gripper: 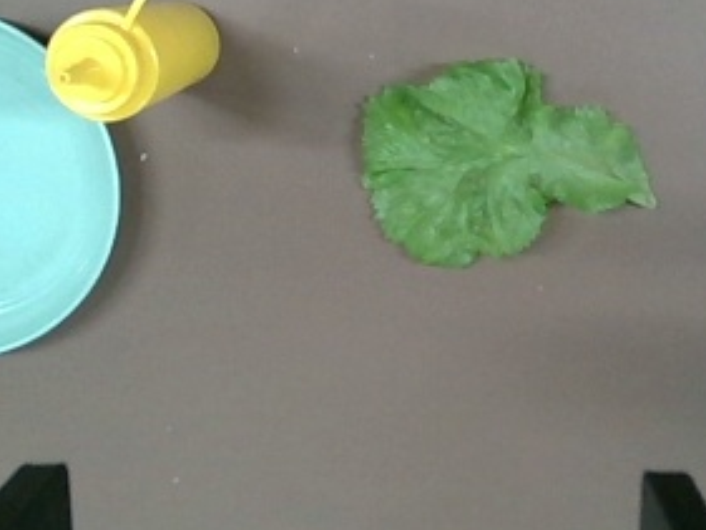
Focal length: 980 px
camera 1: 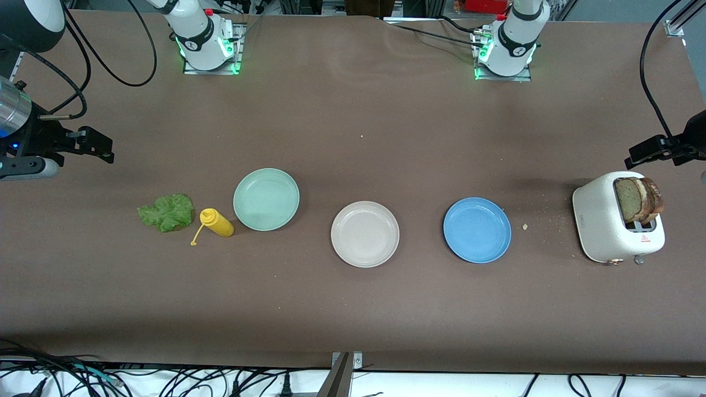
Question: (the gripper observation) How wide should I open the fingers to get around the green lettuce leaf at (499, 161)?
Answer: I'd estimate 147mm.

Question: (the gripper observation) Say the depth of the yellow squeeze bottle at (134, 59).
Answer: The camera is 396mm from the yellow squeeze bottle at (134, 59).

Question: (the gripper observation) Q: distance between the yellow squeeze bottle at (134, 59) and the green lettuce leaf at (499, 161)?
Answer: Around 225mm, point to point.

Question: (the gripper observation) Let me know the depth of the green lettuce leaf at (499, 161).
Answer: About 548mm from the camera.

